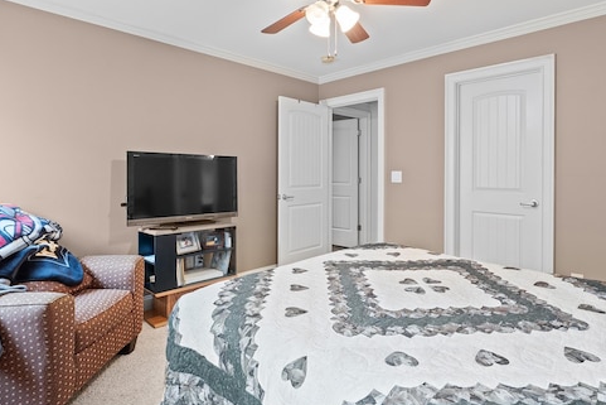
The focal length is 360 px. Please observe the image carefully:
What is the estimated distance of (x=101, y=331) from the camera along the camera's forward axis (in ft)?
6.77

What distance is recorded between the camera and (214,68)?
3510 mm

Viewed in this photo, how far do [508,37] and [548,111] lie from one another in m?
0.73

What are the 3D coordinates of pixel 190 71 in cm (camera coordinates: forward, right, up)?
(335, -104, 124)

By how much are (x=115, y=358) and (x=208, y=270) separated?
1.07 m

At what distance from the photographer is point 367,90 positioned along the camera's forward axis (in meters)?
3.88

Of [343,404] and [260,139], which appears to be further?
[260,139]

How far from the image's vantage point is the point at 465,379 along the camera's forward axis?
864 mm

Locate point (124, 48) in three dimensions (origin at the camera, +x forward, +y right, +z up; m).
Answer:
(2.96, -1.46, 1.27)

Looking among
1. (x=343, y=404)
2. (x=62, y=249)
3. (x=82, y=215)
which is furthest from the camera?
(x=82, y=215)

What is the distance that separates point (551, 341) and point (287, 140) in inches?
127

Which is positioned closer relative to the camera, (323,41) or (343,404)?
(343,404)

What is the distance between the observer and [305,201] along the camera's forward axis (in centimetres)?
414

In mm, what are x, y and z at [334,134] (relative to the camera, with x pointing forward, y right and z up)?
(5726, 530, 1119)

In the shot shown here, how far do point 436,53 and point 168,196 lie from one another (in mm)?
2778

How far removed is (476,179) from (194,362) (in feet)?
9.20

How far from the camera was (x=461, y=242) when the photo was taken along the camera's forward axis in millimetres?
3313

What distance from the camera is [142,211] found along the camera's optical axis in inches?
114

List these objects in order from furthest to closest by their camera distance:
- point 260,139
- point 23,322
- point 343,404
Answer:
point 260,139 > point 23,322 > point 343,404

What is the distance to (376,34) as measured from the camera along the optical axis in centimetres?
300

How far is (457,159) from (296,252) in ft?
6.57

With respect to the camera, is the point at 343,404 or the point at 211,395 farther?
the point at 211,395

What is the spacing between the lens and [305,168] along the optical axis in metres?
4.13
